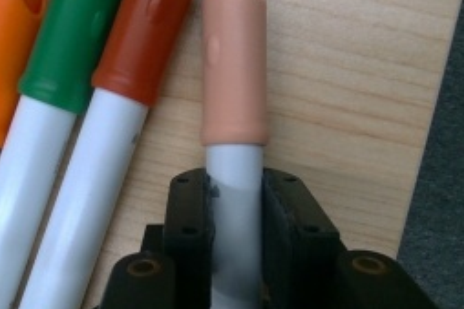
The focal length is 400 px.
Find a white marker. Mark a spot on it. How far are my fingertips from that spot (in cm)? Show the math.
Where the fingertips would meet: pixel (231, 195), depth ≈ 11.2 cm
White marker: pixel (234, 130), depth ≈ 8.1 cm
Forward = object depth - fingertip depth = 8.1 - 11.2 = -3.1 cm
Right of the fingertips ≈ -0.2 cm
Down from the fingertips ≈ -1.5 cm
Total distance = √(forward² + right² + down²) = √((-3.1)² + (-0.2)² + (-1.5)²) = 3.4 cm
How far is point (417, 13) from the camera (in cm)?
11.0
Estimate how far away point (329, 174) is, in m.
0.112
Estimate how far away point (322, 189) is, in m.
0.112
